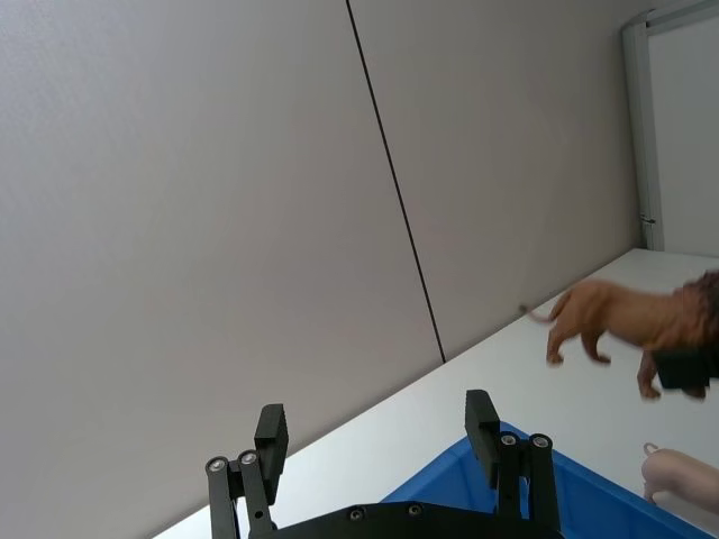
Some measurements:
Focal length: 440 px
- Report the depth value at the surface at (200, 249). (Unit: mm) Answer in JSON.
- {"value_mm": 444}
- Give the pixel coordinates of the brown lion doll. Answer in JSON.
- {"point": [628, 323]}
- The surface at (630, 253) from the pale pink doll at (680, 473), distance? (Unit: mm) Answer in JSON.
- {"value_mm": 519}
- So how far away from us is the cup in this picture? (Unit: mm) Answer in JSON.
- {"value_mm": null}
